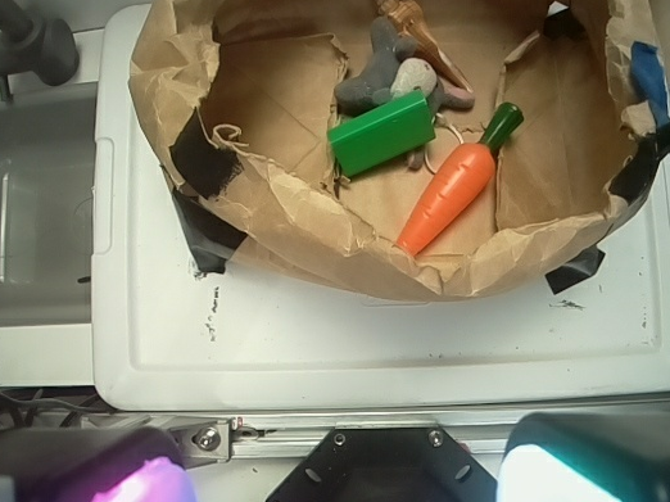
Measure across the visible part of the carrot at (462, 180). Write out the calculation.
Actual span: about 2.9 cm
Edge pixels: (443, 165), (479, 193)
Span in the image = sqrt((479 - 443)^2 + (193 - 165)^2) = 46 px
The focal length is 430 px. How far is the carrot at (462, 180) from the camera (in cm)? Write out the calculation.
Distance from the camera = focal length * actual span / span in the image = 430 * 2.9 / 46 = 27.1 cm
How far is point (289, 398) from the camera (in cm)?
28.2
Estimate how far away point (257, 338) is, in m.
0.286
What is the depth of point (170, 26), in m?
0.187
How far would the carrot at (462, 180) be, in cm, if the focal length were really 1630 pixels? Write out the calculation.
Distance from the camera = focal length * actual span / span in the image = 1630 * 2.9 / 46 = 102.8 cm
